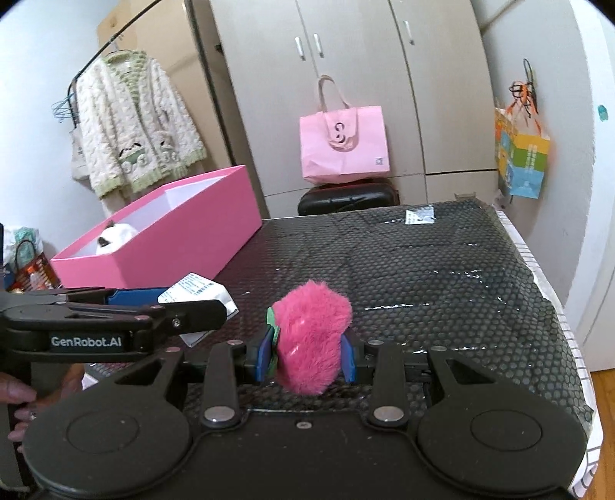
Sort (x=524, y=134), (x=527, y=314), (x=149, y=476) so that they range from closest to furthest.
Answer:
(x=149, y=476)
(x=527, y=314)
(x=524, y=134)

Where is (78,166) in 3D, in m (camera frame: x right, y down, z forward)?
(-1.208, -0.545, 1.107)

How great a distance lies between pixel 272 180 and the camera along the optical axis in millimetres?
1175

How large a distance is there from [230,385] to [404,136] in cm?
112.6

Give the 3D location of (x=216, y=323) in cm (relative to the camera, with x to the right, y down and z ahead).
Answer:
(-4.9, 3.1, 15.4)

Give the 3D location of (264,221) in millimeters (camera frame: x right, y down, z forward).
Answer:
(-71, -83, 503)

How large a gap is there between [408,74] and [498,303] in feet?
3.293

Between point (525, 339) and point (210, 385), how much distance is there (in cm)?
21.9

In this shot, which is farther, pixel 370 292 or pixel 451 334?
pixel 370 292

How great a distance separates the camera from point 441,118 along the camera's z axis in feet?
2.953

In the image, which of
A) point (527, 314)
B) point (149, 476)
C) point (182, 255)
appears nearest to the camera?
point (149, 476)

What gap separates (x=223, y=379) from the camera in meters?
0.072

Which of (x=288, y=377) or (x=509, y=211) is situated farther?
(x=509, y=211)

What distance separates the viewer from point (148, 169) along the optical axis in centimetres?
96.9

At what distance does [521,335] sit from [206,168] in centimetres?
142.8

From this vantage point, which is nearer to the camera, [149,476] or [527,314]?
[149,476]

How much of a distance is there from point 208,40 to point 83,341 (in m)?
1.528

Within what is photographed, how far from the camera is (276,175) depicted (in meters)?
1.161

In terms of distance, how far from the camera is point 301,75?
0.917 meters

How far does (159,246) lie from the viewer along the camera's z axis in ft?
0.884

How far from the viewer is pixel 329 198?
0.968m

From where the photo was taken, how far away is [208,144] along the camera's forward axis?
1244 mm

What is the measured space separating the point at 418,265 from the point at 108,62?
1307 millimetres
